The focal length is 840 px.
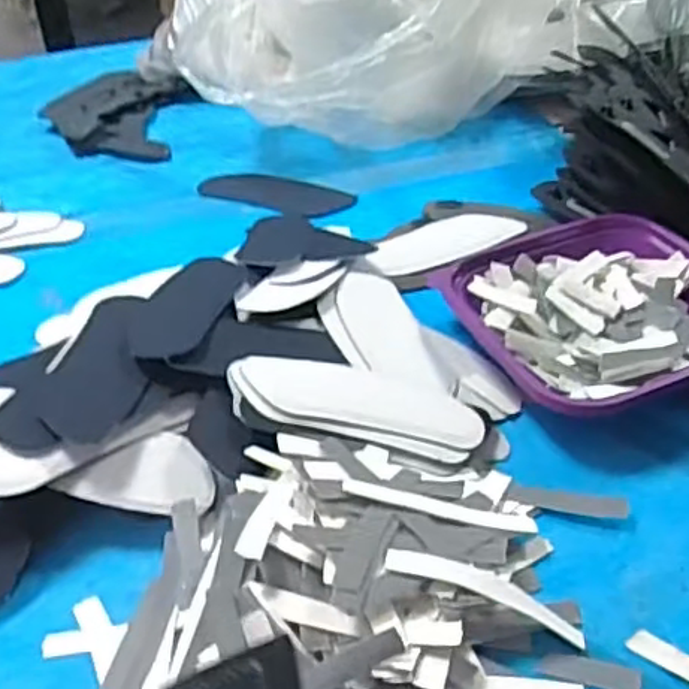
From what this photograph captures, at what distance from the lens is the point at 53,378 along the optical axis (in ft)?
1.69

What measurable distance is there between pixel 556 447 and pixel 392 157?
38.6 cm

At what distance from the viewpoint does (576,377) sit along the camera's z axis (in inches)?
20.61

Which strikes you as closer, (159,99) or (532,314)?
(532,314)

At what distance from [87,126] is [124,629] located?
1.836 ft

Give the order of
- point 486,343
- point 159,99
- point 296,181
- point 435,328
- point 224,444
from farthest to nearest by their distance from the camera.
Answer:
point 159,99, point 296,181, point 435,328, point 486,343, point 224,444

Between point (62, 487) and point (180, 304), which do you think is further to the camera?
point (180, 304)

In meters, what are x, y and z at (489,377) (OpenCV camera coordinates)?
(0.094, 0.022, 0.538)

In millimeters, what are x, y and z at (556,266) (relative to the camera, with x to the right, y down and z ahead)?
(149, -54, 579)

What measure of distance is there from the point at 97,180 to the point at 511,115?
0.39 meters

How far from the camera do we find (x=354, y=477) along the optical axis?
44.0 cm

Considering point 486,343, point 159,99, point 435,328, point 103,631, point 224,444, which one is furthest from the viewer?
point 159,99

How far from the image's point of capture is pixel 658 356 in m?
0.50

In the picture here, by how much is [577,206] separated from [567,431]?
0.781ft

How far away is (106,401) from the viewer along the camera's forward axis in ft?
1.64

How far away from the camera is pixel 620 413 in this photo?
1.581ft

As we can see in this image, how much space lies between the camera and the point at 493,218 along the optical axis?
2.215 ft

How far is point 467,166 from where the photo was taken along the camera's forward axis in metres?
0.77

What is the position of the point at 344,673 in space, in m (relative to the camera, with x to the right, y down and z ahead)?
(0.000, 0.145, 0.363)

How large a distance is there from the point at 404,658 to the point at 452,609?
36 millimetres

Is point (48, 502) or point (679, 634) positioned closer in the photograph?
point (679, 634)

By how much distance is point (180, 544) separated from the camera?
0.44 m

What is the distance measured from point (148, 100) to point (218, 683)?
764 mm
